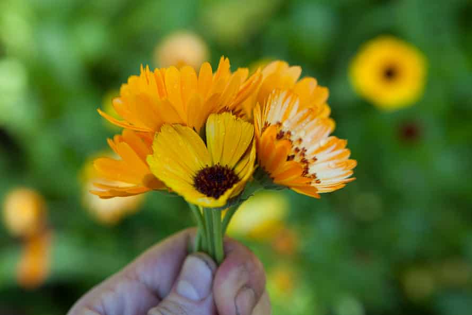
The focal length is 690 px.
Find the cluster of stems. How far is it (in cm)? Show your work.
Position in the image: (211, 230)
Edges: (210, 208), (218, 264)
Apparent size = √((218 − 210)² + (264 − 208)²) = 57 px
Actual size ≈ 2.4 cm
Depth = focal length × actual size ÷ apparent size = 690 × 2.4 ÷ 57 = 29.1 cm
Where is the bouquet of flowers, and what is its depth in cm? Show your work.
Position in the image: (223, 140)
Edges: (110, 144), (343, 140)
Apparent size = √((343 − 110)² + (144 − 140)²) = 233 px
Actual size ≈ 9.1 cm
Depth = focal length × actual size ÷ apparent size = 690 × 9.1 ÷ 233 = 26.9 cm
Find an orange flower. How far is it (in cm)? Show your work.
Position in the image: (181, 96)
Edges: (99, 111), (259, 80)
Apparent size = √((259 − 99)² + (111 − 80)²) = 163 px
Actual size ≈ 6.2 cm
Depth = focal length × actual size ÷ apparent size = 690 × 6.2 ÷ 163 = 26.2 cm
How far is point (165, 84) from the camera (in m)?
0.267
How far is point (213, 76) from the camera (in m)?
0.270
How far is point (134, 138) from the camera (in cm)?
27.5
